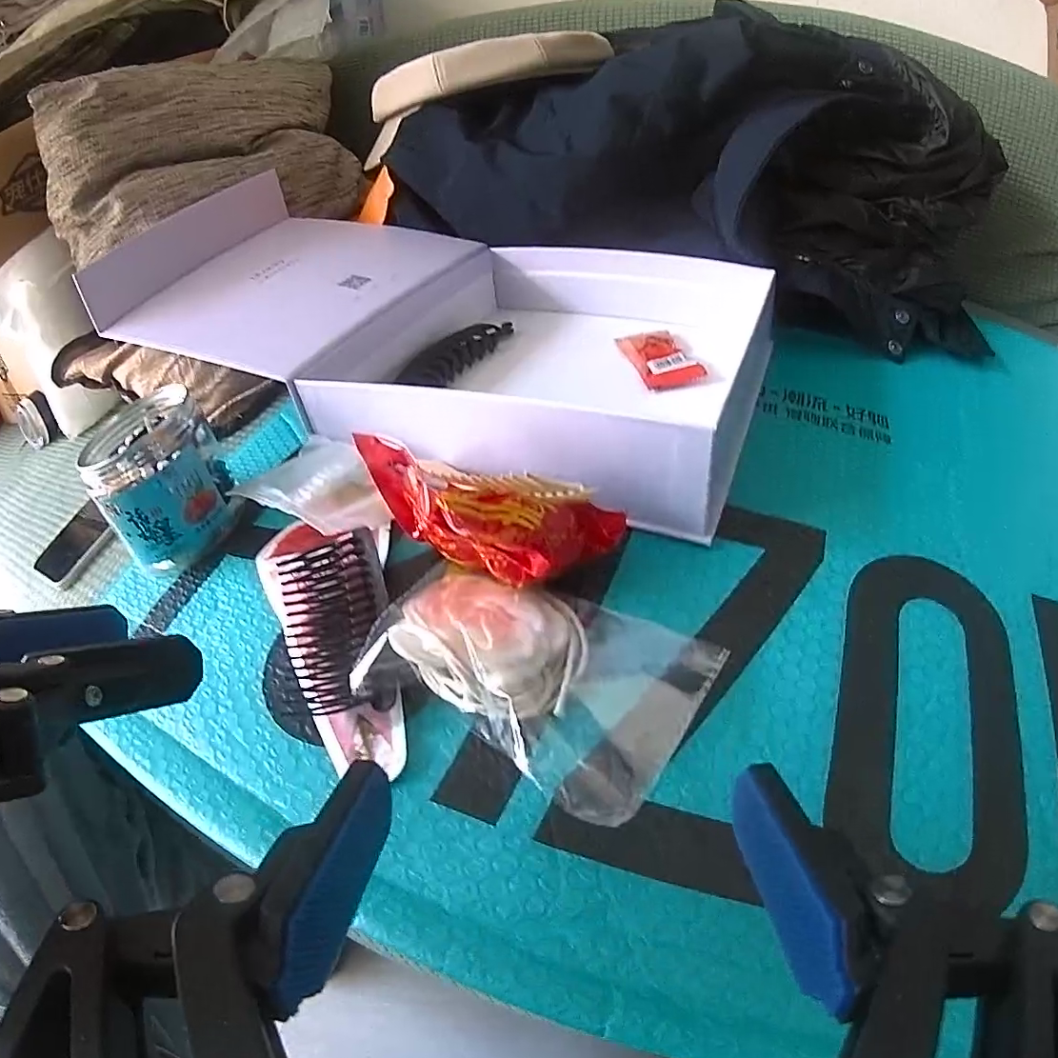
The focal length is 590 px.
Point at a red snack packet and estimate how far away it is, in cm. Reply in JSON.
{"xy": [514, 528], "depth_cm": 21.4}
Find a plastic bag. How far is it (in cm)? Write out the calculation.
Pixel: (588, 695)
Edge pixels: (404, 597), (676, 748)
Span in pixels = √((676 − 404)² + (748 − 597)²) = 311 px
Physical span ≈ 11.5 cm
Distance = focal length × physical span ÷ span in pixels = 590 × 11.5 ÷ 311 = 21.8 cm
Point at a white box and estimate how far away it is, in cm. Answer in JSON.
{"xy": [324, 309], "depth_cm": 31.4}
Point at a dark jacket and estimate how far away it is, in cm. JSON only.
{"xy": [810, 153], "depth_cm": 31.8}
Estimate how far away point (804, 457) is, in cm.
28.6
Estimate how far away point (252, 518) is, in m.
0.294
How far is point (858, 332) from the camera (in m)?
0.354
